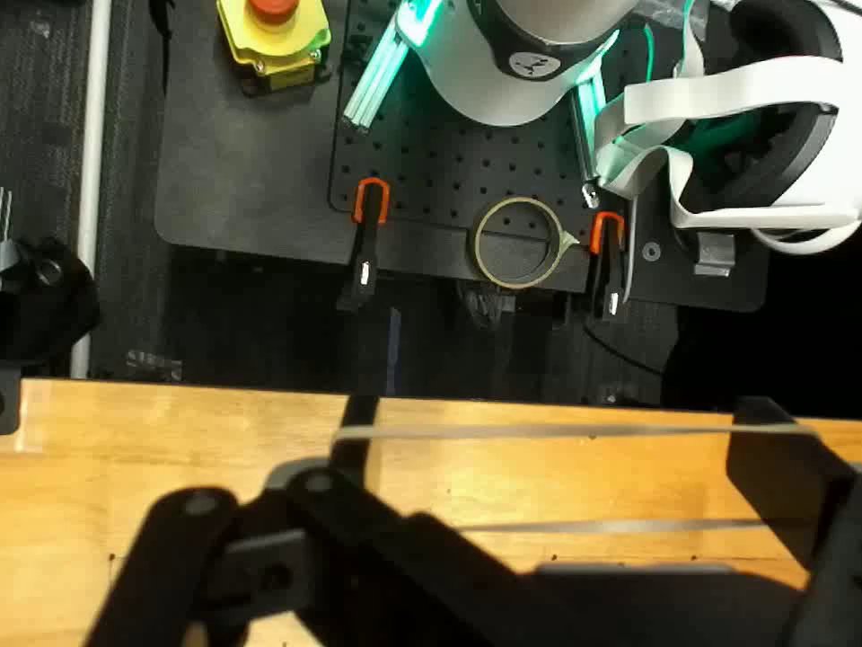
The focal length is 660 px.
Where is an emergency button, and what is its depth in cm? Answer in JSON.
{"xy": [275, 44], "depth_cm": 53.7}
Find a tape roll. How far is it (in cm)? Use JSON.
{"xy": [518, 279], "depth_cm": 62.9}
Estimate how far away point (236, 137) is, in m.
0.581
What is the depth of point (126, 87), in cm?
140.4
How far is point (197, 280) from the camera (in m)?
1.446
